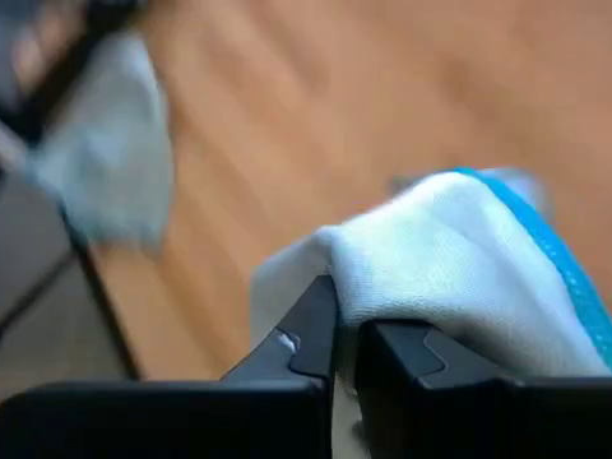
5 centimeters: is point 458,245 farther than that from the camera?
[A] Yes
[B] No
A
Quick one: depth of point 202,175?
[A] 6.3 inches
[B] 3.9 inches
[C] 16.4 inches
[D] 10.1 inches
C
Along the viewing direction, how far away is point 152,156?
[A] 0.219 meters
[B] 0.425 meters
B
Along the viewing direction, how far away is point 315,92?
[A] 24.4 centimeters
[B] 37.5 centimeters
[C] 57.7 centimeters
B
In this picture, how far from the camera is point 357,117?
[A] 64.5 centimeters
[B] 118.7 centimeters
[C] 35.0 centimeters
C
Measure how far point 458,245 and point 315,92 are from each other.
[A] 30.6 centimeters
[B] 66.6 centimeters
A
